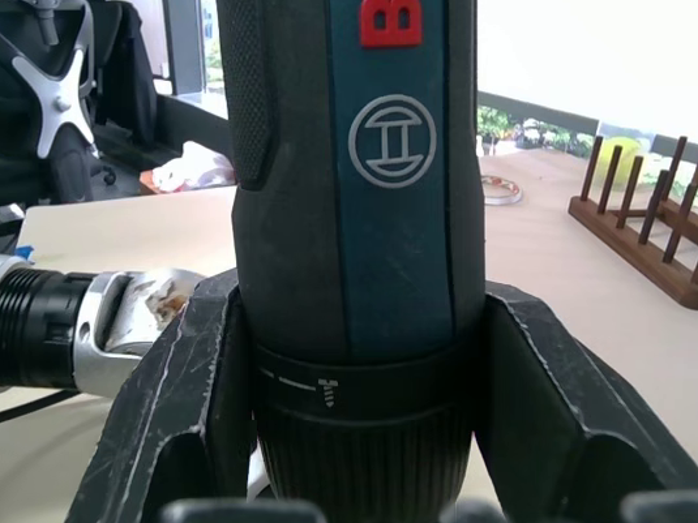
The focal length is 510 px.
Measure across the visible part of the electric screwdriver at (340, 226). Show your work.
Physical size ~ 3.5 cm
Opposite edges: (233, 229), (481, 223)
Apparent size = sqrt((481 - 233)**2 + (229 - 223)**2) = 248 px
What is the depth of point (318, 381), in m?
0.072
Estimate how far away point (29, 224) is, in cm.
51.6
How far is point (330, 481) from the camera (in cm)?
7.8
